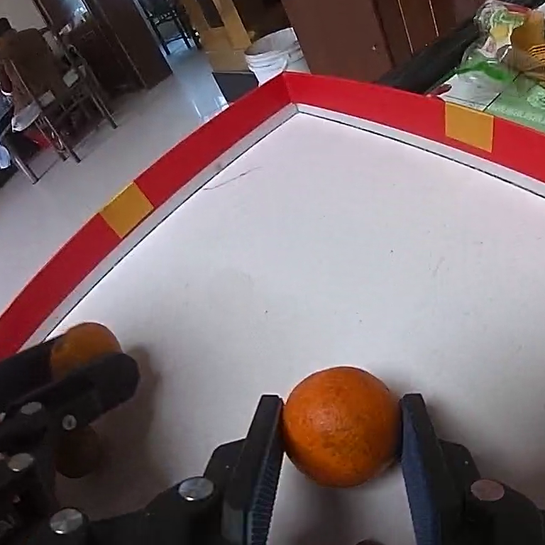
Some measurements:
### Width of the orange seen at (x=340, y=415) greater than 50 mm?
No

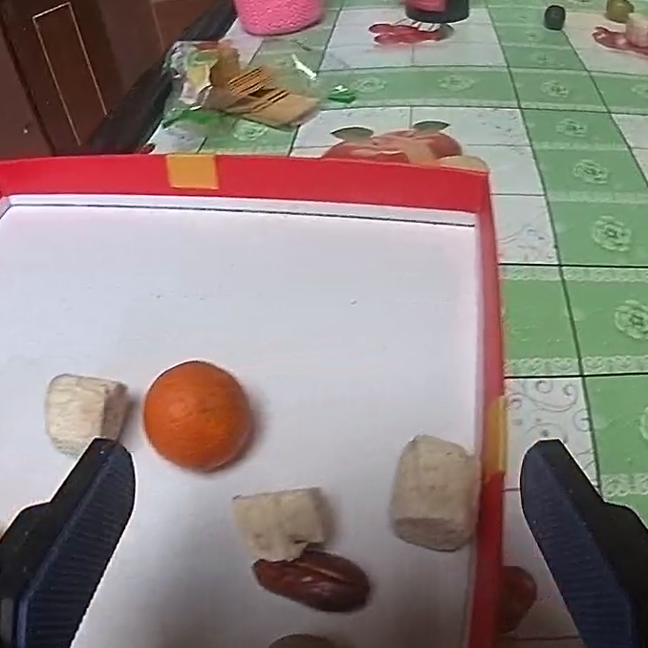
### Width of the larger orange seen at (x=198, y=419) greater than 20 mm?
Yes

